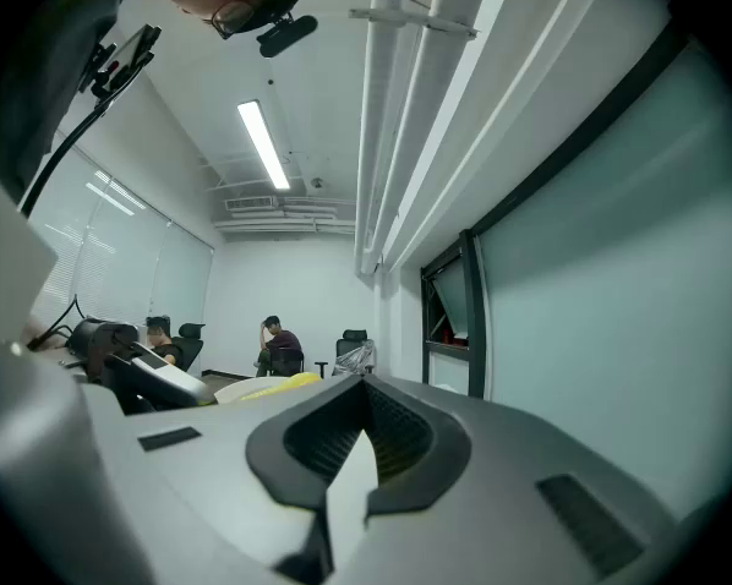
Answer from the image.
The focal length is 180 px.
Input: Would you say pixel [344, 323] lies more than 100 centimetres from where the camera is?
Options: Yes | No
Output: Yes
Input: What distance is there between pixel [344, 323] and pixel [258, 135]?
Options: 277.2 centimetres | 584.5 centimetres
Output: 277.2 centimetres
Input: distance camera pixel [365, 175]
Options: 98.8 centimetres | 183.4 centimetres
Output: 98.8 centimetres
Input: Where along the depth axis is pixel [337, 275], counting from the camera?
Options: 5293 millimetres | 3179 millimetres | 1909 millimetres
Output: 3179 millimetres
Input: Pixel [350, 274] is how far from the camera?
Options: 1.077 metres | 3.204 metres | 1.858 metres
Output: 3.204 metres
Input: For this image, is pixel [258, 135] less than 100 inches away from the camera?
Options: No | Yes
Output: Yes
